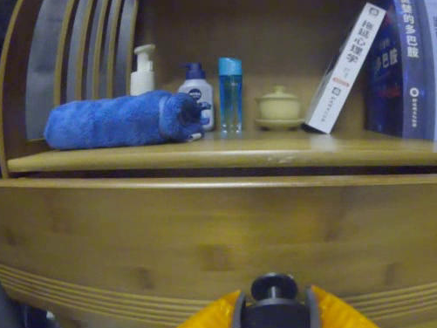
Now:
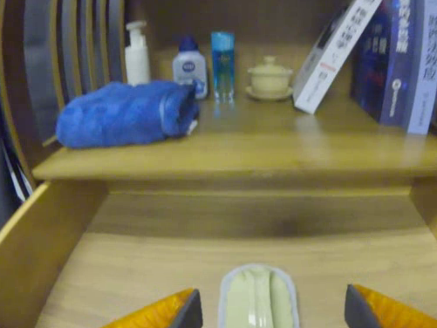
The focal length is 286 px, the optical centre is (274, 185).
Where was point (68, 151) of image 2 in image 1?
[55, 152]
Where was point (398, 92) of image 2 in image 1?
[417, 100]
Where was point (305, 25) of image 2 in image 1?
[314, 59]
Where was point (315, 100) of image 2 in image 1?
[330, 119]
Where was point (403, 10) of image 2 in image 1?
[407, 16]
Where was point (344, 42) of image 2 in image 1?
[354, 55]
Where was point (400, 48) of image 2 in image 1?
[412, 53]
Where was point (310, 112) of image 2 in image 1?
[325, 132]
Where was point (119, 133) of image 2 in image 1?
[112, 128]
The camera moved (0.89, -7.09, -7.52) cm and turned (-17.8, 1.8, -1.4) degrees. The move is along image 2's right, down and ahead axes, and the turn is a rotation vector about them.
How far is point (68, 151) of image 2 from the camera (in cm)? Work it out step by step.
Same point in image 1: (55, 152)
Lens distortion: too large to triangulate
Estimated depth ≈ 28.7 cm
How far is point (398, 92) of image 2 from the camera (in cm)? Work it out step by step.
Same point in image 1: (417, 100)
Lens distortion: too large to triangulate
Estimated depth ≈ 36.0 cm
